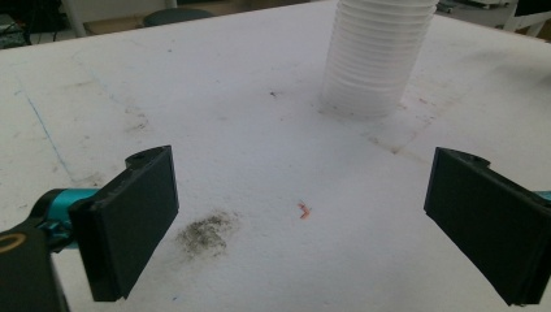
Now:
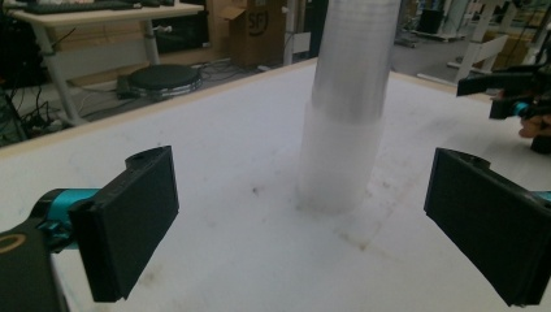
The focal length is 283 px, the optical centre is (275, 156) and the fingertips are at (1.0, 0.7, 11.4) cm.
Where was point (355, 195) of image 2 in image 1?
[386, 107]
